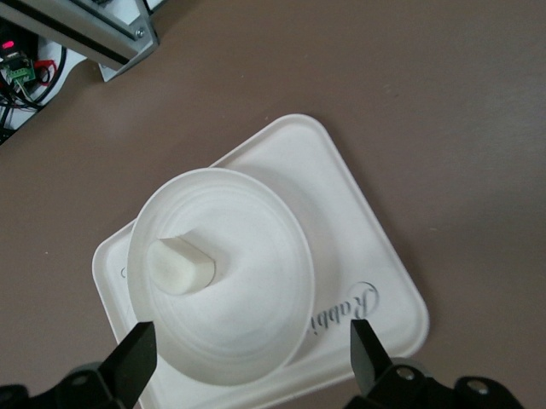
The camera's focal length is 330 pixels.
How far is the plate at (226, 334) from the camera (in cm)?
31.2
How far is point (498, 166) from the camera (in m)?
0.239
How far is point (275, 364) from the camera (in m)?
0.300
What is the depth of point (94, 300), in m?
0.397
